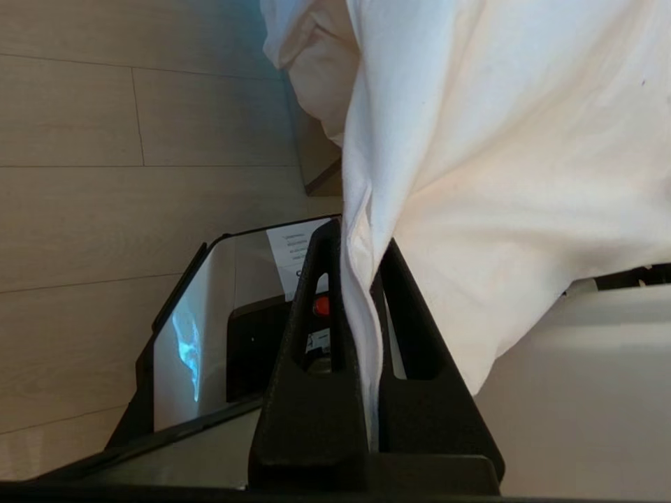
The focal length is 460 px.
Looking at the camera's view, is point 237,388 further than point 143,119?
No

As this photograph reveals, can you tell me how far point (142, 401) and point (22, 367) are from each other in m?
0.266

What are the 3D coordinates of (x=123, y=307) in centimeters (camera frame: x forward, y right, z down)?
(71.3, -34.4, 9.1)

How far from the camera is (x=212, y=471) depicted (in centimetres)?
26.5

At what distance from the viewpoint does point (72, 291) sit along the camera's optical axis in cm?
68.2

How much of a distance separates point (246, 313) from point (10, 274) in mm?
389

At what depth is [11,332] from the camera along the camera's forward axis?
0.633 metres

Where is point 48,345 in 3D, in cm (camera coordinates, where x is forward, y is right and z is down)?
(65.2, -43.2, 14.2)

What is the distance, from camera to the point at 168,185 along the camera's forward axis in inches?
31.09

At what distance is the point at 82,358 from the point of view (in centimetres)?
67.0

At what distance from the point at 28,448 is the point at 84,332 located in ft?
0.581

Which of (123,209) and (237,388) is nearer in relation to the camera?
(237,388)

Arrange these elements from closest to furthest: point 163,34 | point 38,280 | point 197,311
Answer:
point 197,311, point 38,280, point 163,34

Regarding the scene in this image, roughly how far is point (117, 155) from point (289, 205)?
32.3cm

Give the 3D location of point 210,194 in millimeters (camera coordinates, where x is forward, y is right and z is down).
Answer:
(824, -230, -104)

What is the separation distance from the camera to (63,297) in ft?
2.214

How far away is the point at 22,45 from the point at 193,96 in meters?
0.284

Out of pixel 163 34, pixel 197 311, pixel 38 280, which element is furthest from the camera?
pixel 163 34

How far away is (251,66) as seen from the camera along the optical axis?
0.923m

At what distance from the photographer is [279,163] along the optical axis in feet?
2.982

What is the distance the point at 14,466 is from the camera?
60.2 centimetres

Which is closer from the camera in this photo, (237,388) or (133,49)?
(237,388)

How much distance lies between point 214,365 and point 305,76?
0.360 metres
